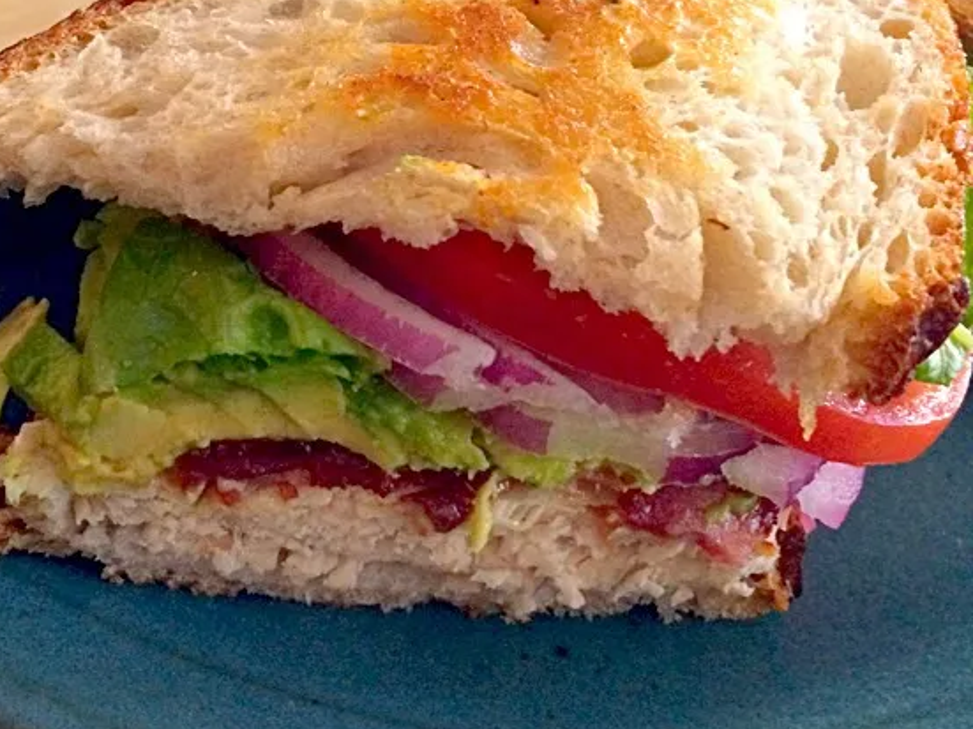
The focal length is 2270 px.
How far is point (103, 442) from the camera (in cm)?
27.4
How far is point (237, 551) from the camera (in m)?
0.275
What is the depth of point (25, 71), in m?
0.288
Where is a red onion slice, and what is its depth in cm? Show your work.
Pixel: (366, 308)
Opposite edges: (242, 239), (481, 373)
Apparent span = sqrt((481 - 242)^2 + (373 - 239)^2) = 274 px
Physical span: about 3.3 cm
Distance from the camera = focal length * physical span / apparent span = 2270 * 3.3 / 274 = 27.3 cm
